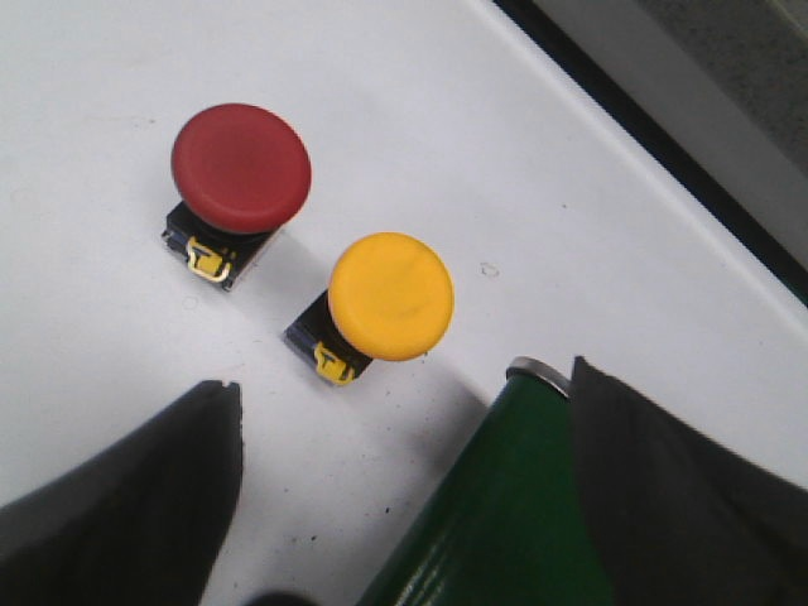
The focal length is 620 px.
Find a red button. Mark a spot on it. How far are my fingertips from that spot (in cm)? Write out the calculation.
Where the fingertips would meet: at (402, 454), depth ≈ 11.6 cm
Red button: at (240, 160), depth ≈ 17.5 cm
Forward = object depth - fingertip depth = 17.5 - 11.6 = 5.9 cm
Right of the fingertips ≈ -4.6 cm
Down from the fingertips ≈ -6.6 cm
Distance = √(forward² + right² + down²) = √(5.9² + (-4.6)² + (-6.6)²) = 10.0 cm
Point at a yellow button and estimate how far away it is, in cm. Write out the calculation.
Position in the image: (392, 296)
Edges: (390, 232), (390, 360)
Size in pixels = 360 - 232 = 128 px
Actual size ≈ 3.8 cm
Distance = focal length · actual size / size in pixels = 620 · 3.8 / 128 = 18.4 cm
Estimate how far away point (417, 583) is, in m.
0.168
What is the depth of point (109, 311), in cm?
22.1
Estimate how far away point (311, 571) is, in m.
0.222
